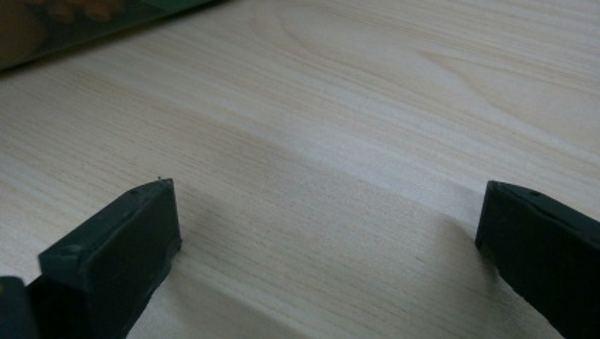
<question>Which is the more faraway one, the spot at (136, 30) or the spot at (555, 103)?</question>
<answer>The spot at (136, 30).</answer>
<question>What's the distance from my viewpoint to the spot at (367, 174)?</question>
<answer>Around 10.8 centimeters.</answer>
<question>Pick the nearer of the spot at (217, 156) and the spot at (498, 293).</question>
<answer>The spot at (498, 293).</answer>
